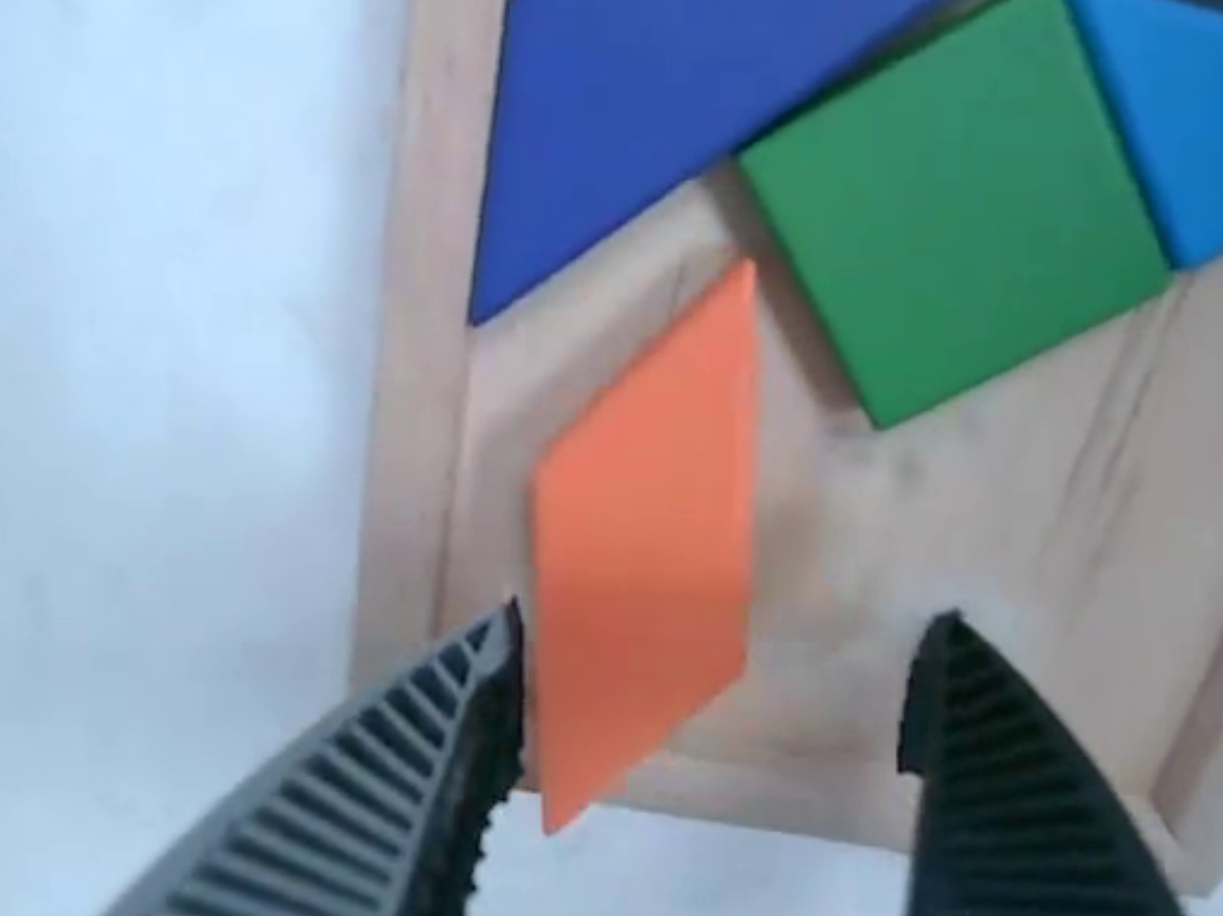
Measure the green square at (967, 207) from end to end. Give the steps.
True span ≈ 3.5 cm
Endpoints: (892, 63), (1043, 350)
Span in pixels = √((1043 − 892)² + (350 − 63)²) = 324 px
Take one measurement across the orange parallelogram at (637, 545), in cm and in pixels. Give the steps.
True span ≈ 2.6 cm
Endpoints: (532, 542), (751, 549)
Span in pixels = √((751 − 532)² + (549 − 542)²) = 219 px
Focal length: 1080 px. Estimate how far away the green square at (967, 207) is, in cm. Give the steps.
Depth = focal length × true span ÷ span in pixels = 1080 × 3.5 ÷ 324 = 11.7 cm
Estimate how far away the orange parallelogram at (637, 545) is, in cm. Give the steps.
Depth = focal length × true span ÷ span in pixels = 1080 × 2.6 ÷ 219 = 12.8 cm
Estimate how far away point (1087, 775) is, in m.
0.097
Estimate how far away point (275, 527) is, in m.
0.140
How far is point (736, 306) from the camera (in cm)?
11.7
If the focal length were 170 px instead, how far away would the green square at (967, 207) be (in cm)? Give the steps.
Depth = focal length × true span ÷ span in pixels = 170 × 3.5 ÷ 324 = 1.8 cm
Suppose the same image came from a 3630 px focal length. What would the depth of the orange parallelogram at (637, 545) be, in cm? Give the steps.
Depth = focal length × true span ÷ span in pixels = 3630 × 2.6 ÷ 219 = 43.1 cm
